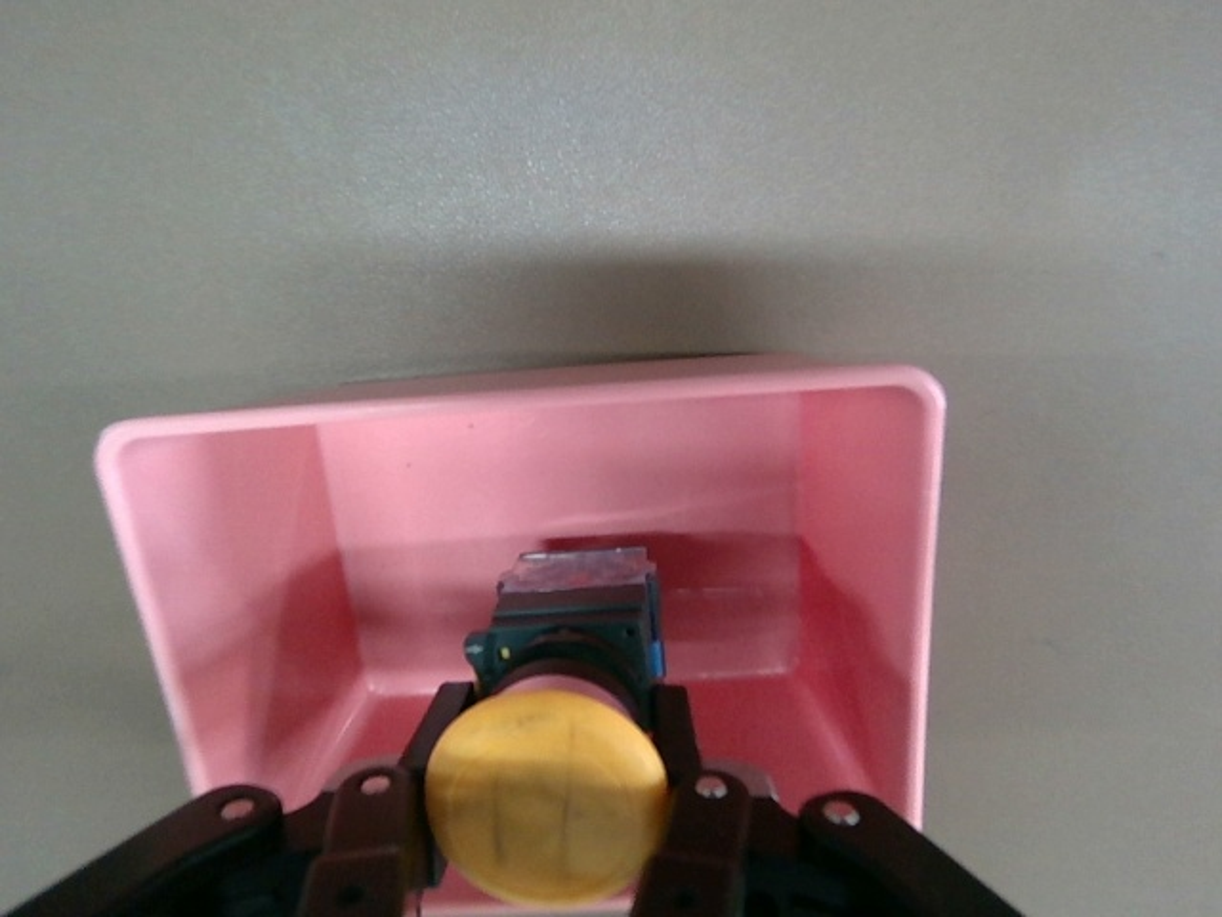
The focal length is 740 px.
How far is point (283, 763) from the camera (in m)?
0.171
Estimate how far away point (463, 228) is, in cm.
18.3
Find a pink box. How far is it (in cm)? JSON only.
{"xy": [316, 549], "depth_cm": 19.0}
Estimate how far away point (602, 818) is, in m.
0.112
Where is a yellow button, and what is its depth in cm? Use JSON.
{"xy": [545, 784], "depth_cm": 11.2}
